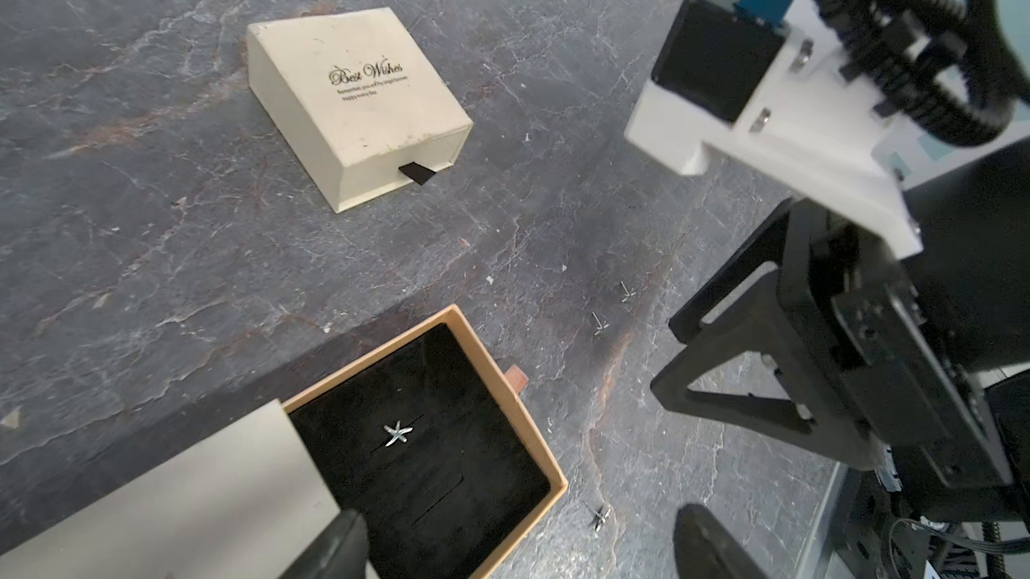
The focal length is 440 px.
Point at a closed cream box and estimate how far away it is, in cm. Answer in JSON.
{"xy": [358, 100], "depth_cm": 21.1}
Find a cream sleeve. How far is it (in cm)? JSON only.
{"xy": [118, 519], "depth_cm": 11.9}
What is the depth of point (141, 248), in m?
0.178
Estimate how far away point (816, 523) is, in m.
0.288
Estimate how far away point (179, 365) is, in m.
0.168
